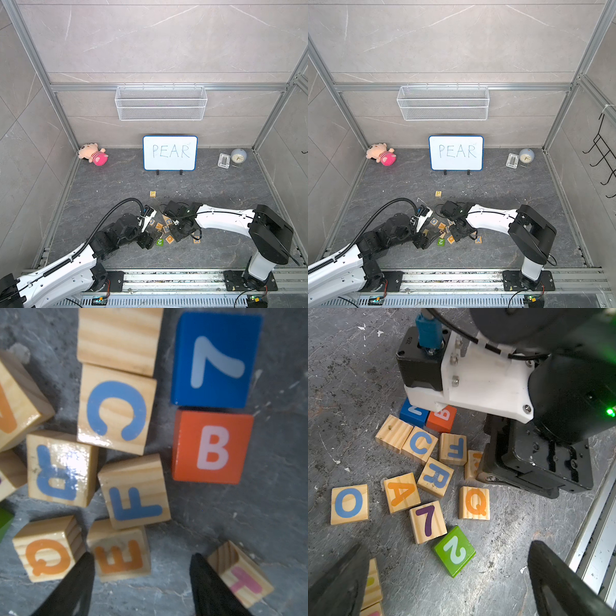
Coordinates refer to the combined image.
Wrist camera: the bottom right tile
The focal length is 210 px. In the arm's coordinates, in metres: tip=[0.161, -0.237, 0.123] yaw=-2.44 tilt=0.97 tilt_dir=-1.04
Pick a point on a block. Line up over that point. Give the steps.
Block: at (401, 492)
Spot straight below the gripper: (421, 555)
Offset right in the image: about -0.023 m
Offset up in the image: about 0.050 m
Image right, in the arm's axes = (cos(yaw), sin(yaw)) = (cos(-2.44), sin(-2.44)) = (-0.764, -0.645)
Image up, in the arm's axes = (-sin(yaw), cos(yaw)) = (0.645, -0.764)
Move = offset right * image right + offset up * image up = -0.023 * (-0.764, -0.645) + 0.050 * (0.645, -0.764) = (0.050, -0.023) m
Target = tip + move = (0.161, -0.237) + (0.050, -0.023) = (0.211, -0.260) m
Length of the move = sqrt(0.050^2 + (-0.023)^2) = 0.055 m
Lined up to begin with (within 0.02 m)? 0.055 >= 0.02, so no
